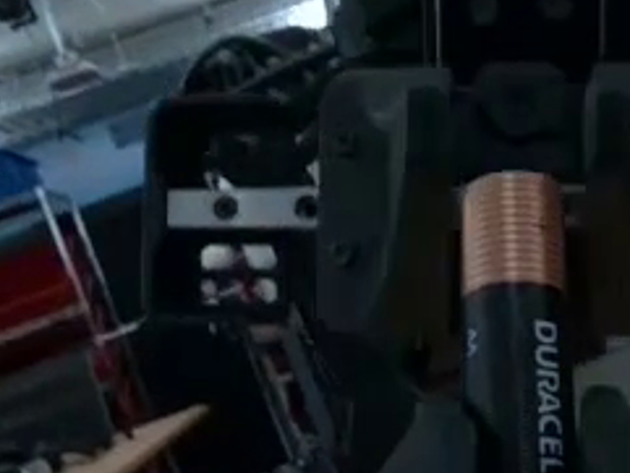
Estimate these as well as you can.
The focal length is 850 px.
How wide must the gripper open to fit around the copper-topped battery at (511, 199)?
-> 13 mm
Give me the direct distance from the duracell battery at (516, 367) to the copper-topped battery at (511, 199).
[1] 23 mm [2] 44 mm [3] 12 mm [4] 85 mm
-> [1]
